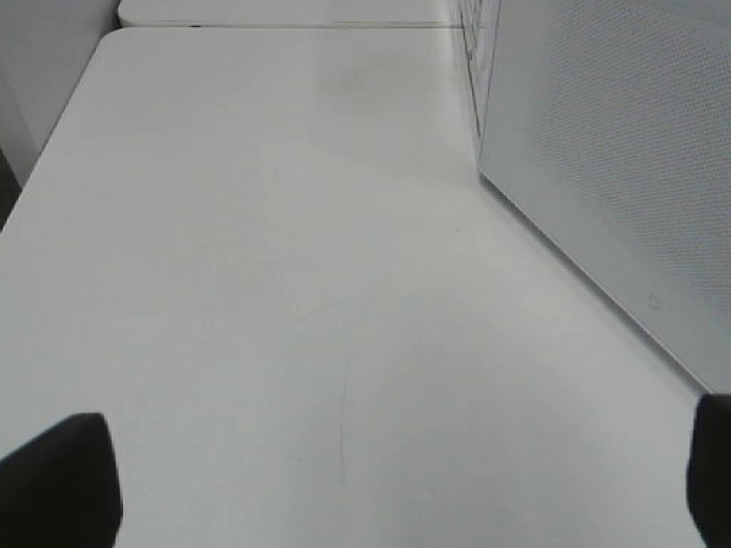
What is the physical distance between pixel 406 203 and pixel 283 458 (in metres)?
0.219

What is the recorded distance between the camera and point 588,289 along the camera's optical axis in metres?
0.471

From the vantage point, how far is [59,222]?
527mm

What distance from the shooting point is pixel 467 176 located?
1.805ft

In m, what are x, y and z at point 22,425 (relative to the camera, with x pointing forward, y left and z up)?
(0.417, 0.195, -0.086)

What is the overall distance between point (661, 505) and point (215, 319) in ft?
0.937

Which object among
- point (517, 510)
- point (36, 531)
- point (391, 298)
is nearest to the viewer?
point (36, 531)

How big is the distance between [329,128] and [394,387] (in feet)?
0.851

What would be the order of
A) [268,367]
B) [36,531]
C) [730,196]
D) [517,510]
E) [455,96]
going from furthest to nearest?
[455,96] > [268,367] > [517,510] > [730,196] > [36,531]

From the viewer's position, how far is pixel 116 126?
0.600 metres

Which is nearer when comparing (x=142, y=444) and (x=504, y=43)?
(x=142, y=444)

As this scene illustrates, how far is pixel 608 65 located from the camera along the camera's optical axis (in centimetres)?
37.2

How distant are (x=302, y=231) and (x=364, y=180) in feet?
0.228

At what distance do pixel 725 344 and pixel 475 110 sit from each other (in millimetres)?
281

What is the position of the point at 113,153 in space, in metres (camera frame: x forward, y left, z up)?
(0.578, 0.201, 0.097)

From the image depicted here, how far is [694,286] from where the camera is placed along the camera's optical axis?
14.90 inches

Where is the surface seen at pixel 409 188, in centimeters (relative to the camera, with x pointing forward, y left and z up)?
(54.3, -3.4, 6.6)

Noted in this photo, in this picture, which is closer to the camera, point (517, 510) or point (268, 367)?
point (517, 510)

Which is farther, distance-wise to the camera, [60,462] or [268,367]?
[268,367]

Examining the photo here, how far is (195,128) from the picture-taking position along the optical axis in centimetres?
59.8

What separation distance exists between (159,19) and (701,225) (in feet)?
1.861

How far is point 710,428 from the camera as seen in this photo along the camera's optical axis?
0.111m

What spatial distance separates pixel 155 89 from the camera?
63.5 cm
